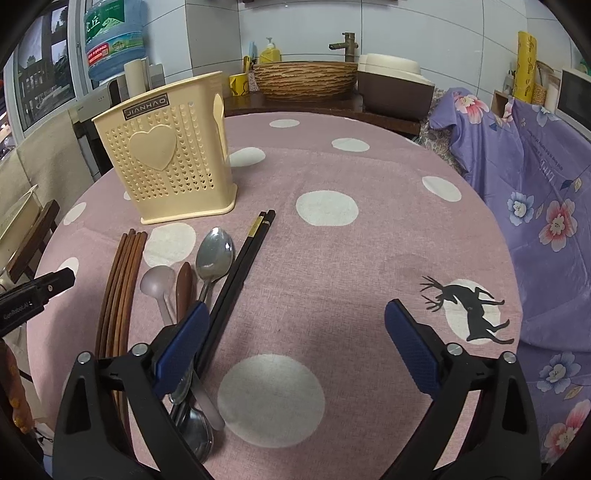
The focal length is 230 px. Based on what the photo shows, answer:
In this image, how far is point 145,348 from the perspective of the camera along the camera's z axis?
6.3cm

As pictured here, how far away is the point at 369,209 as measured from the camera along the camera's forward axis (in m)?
0.25

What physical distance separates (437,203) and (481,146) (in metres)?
0.45

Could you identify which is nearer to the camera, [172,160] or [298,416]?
[298,416]

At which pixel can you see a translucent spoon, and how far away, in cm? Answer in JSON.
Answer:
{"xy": [157, 281], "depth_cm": 18.7}

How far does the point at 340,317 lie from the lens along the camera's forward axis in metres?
0.16

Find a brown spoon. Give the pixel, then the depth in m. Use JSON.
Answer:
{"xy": [183, 284], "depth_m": 0.175}

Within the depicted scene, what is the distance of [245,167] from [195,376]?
0.954 feet

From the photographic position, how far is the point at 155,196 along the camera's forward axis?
228 millimetres

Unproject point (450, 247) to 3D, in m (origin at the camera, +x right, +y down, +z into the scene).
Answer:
(0.167, 0.009, 0.206)

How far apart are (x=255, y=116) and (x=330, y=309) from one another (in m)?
0.56

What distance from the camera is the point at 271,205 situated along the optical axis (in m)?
0.26

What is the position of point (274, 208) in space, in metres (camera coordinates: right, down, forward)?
(-0.025, -0.034, 0.256)

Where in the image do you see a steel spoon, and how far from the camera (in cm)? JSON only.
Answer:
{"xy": [214, 255], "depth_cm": 19.4}

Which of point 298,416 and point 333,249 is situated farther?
point 333,249

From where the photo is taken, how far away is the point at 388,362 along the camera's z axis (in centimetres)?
13.4

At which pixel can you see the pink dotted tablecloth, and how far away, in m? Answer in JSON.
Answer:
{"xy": [350, 259], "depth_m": 0.202}

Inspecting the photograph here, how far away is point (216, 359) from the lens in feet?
0.46

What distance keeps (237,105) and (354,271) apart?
761 millimetres

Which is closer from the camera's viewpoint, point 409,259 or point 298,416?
point 298,416

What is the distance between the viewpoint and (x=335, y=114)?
0.59 metres

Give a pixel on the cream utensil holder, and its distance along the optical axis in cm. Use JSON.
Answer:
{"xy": [173, 155], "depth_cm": 19.4}
